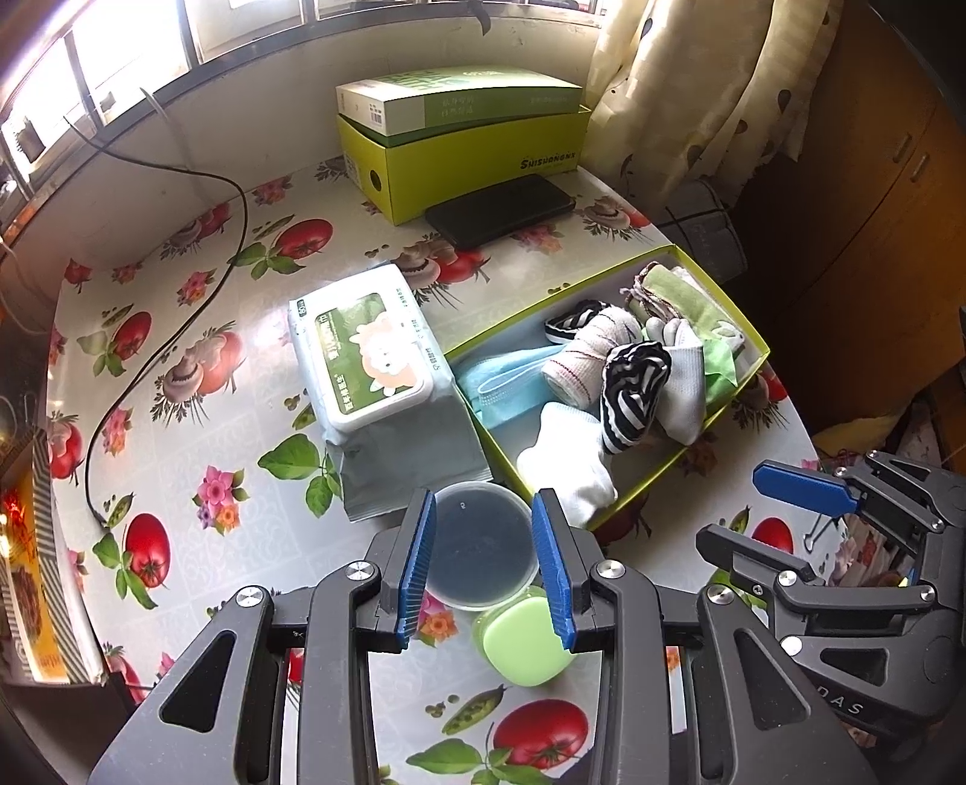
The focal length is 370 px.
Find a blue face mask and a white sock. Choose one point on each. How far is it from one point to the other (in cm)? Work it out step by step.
Blue face mask: pixel (501, 388), depth ≈ 24.4 cm
White sock: pixel (565, 462), depth ≈ 21.8 cm
Gap across the image ≈ 5.9 cm
Depth gap = 24.4 − 21.8 = 2.6 cm
Straight-line distance = √(gap across the image² + depth gap²) = √(5.9² + 2.6²) = 6.4 cm
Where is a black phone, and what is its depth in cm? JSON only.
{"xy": [488, 214], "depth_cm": 35.7}
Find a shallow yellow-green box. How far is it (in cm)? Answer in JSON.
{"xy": [407, 178], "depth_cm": 31.0}
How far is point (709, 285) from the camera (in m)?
0.315
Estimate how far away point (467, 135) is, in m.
0.298
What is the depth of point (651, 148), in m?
0.406
